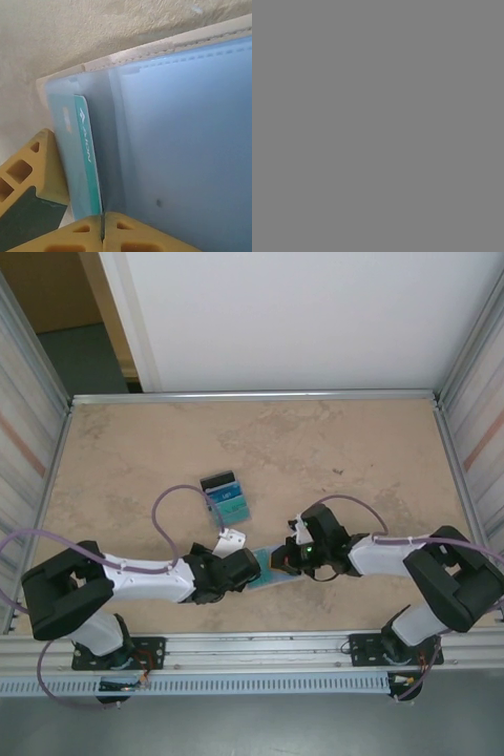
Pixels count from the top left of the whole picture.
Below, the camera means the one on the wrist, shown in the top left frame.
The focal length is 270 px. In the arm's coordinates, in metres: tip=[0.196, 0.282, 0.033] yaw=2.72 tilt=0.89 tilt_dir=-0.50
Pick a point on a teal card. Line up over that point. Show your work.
Teal card: at (82, 152)
Where the gripper would land: (135, 208)
Offset right in the picture ≈ -0.021 m
Offset up in the picture ≈ 0.018 m
Picture right, in the arm's axes = (cos(yaw), sin(yaw)) = (cos(2.72), sin(2.72)) = (-0.912, 0.409)
Picture up, in the arm's axes = (-sin(yaw), cos(yaw)) = (-0.409, -0.912)
Move = offset right × picture right + offset up × picture up = -0.021 × (-0.912, 0.409) + 0.018 × (-0.409, -0.912) = (0.012, -0.025) m
Goal = tip + move = (0.196, 0.282) + (0.012, -0.025) = (0.208, 0.257) m
Length of the move = √(0.012² + (-0.025)²) = 0.028 m
Lined up to begin with (within 0.02 m)? 0.028 ≥ 0.02, so no
